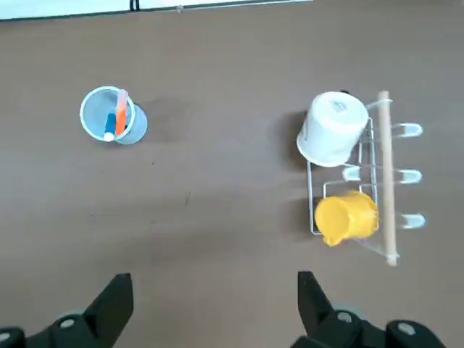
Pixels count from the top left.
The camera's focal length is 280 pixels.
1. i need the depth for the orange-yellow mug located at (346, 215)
~16.1 in
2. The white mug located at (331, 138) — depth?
~16.5 in
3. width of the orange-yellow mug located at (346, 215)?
~2.6 in
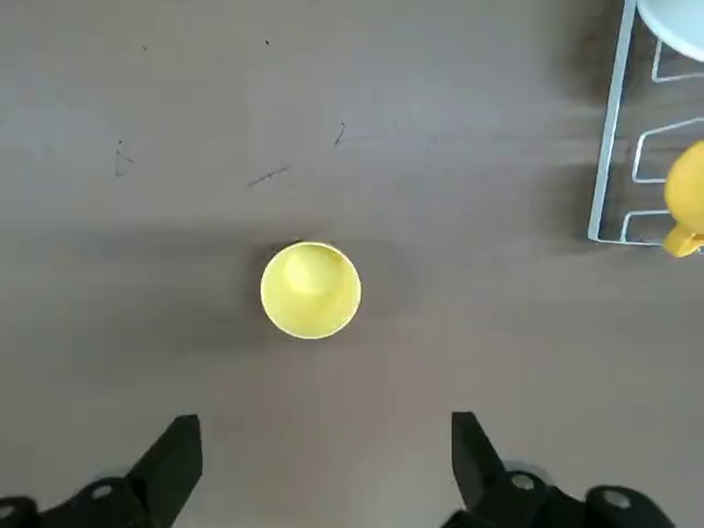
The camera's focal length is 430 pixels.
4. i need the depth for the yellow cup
~15.0 in
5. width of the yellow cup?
~3.1 in
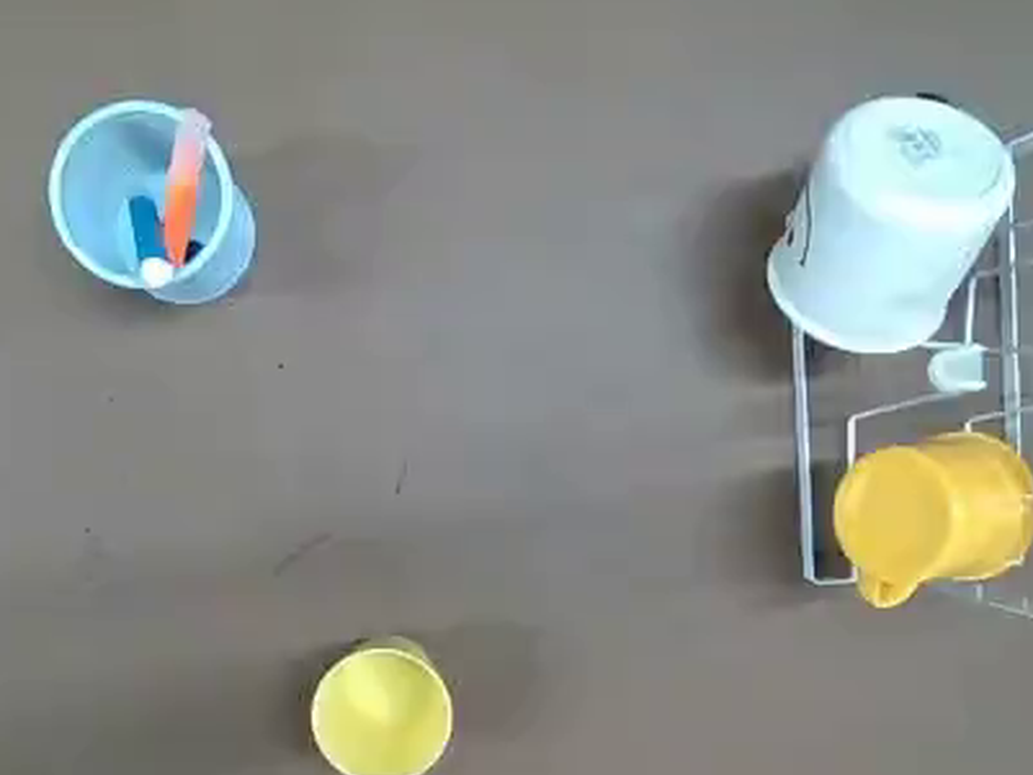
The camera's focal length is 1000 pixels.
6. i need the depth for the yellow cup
~23.5 in
